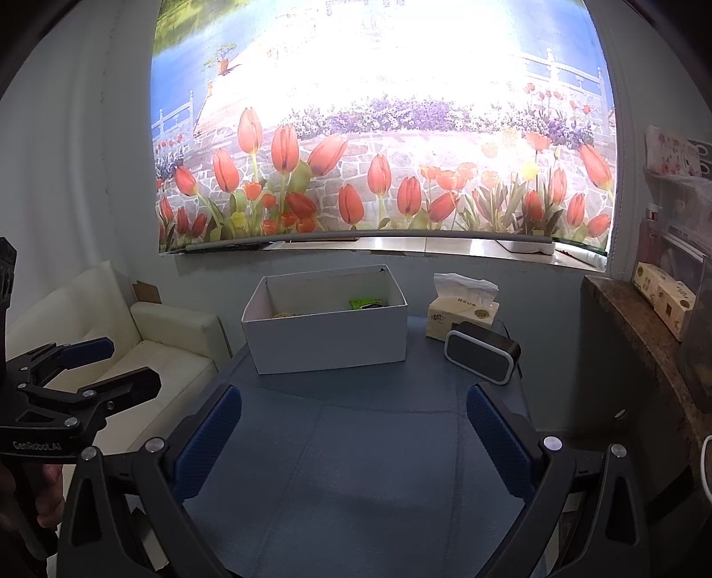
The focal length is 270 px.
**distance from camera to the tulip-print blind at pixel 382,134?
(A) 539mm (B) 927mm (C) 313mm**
A

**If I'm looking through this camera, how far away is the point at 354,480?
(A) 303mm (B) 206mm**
A

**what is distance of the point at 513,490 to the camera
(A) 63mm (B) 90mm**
A

